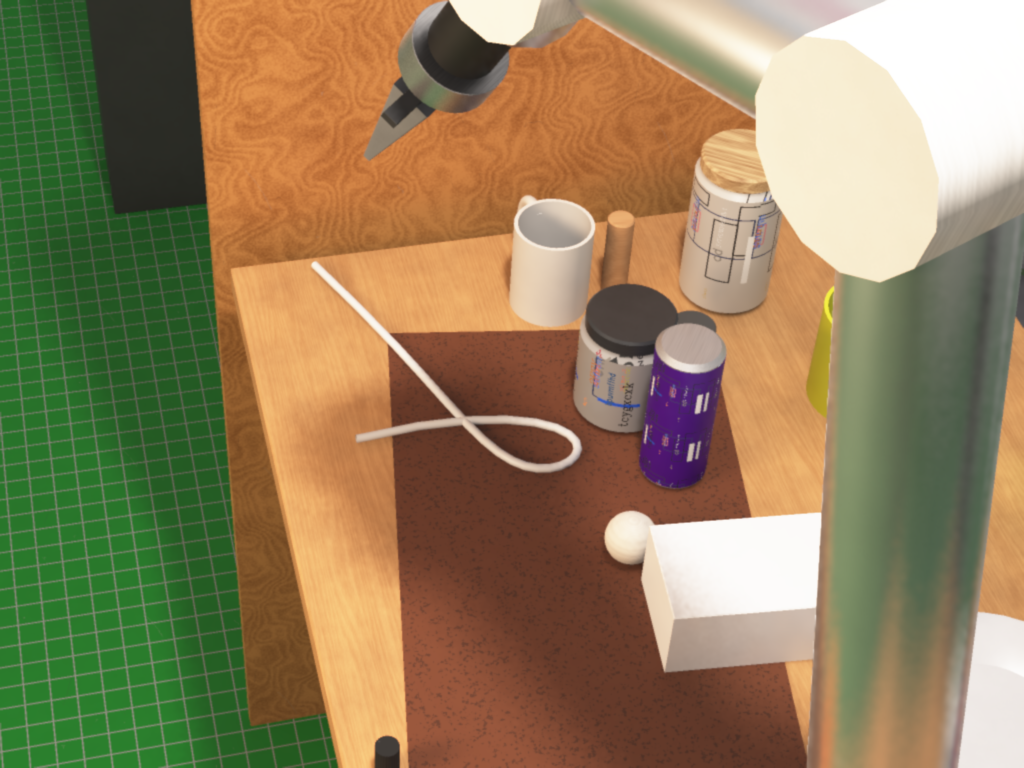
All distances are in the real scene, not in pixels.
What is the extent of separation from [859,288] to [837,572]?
16.1 cm

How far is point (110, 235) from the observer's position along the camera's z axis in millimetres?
2787

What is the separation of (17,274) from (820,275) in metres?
1.45

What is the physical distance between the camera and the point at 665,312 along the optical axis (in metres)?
1.47

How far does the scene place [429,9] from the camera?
3.499 ft

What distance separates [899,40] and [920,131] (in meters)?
0.04

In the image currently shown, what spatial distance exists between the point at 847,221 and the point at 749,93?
87 millimetres

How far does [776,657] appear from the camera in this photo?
1.35 m

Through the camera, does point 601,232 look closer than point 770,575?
No

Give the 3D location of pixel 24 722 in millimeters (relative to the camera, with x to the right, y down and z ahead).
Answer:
(-562, 390, 2161)

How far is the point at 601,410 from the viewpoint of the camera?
1.49 metres

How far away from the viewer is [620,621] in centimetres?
137.1

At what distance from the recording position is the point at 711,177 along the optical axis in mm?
1532

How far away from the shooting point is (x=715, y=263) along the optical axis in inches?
62.13

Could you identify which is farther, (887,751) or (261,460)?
(261,460)

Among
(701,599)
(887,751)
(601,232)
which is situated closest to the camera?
(887,751)

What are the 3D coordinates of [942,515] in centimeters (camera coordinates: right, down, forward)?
(19.3, 5.9, 84.2)
